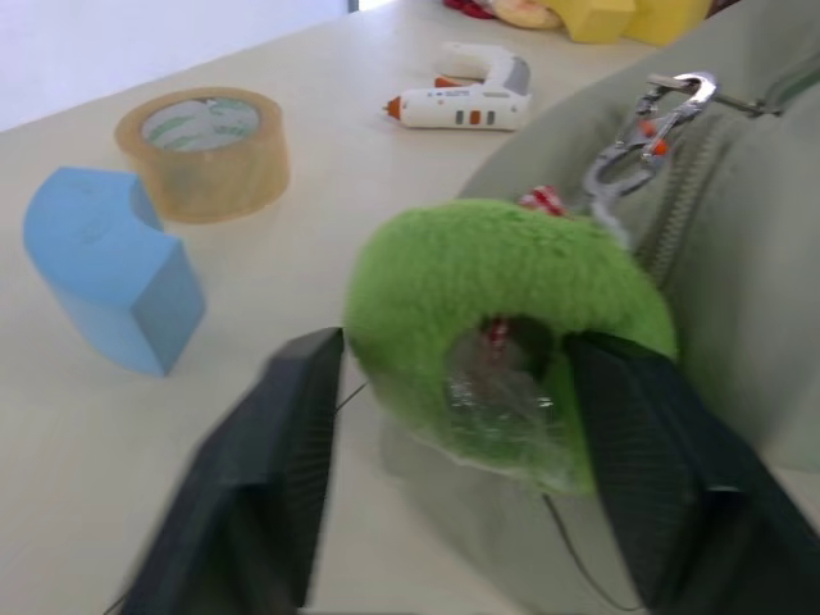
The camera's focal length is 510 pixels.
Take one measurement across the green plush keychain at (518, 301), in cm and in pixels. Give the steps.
Real size ~ 5.6 cm
Opposite edges: (432, 444), (569, 218)
Size in the image = sqrt((569 - 432)**2 + (444 - 218)**2) = 264 px
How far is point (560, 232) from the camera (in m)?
0.092
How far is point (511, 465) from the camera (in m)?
0.108
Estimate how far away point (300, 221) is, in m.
0.330
